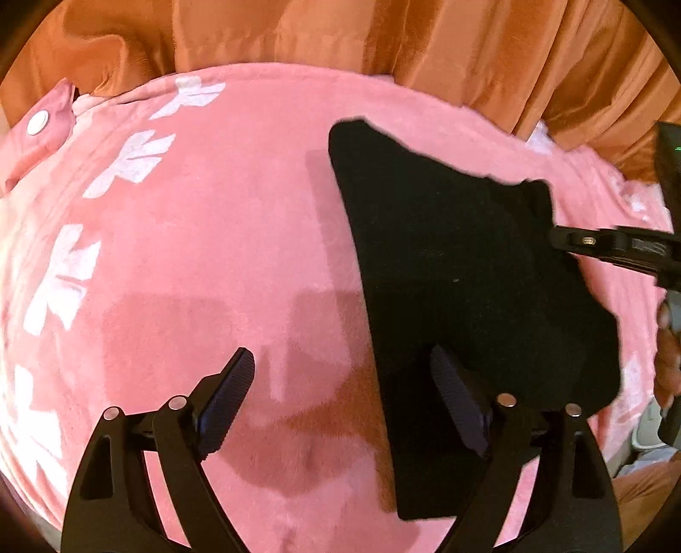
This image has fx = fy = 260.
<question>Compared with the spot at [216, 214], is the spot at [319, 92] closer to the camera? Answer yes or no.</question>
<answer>No.</answer>
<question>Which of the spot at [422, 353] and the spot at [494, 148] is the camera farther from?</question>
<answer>spot at [494, 148]</answer>
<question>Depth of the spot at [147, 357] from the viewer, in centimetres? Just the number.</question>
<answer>13.8</answer>
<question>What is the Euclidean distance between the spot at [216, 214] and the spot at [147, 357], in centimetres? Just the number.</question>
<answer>12.6</answer>
